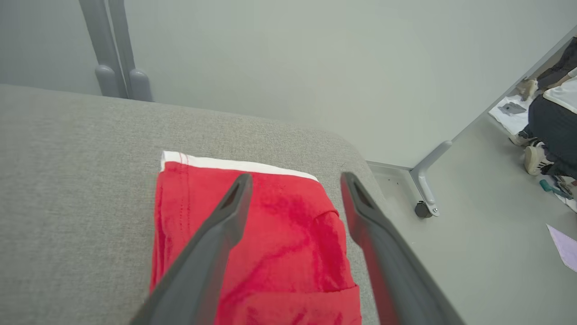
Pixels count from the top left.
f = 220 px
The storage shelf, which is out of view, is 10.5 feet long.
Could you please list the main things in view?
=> Red fabric item, grey surface, gripper fingers, caster leg, floor clutter
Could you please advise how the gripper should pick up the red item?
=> Pinch a fold gently and lift slowly
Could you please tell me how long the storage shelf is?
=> The storage shelf is 10.5 feet long.
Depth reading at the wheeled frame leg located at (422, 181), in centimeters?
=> 85.5 cm
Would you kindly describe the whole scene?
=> A piece of red fabric with a white edge lies on a grey textured surface, with two dark gripper fingers in front of it. A leg with a caster wheel stands on the pale floor to the right, and grey posts are visible at the upper left. Some dark and light items are cluttered at the right edge.
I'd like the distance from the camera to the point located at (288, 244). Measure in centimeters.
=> 18.4 cm
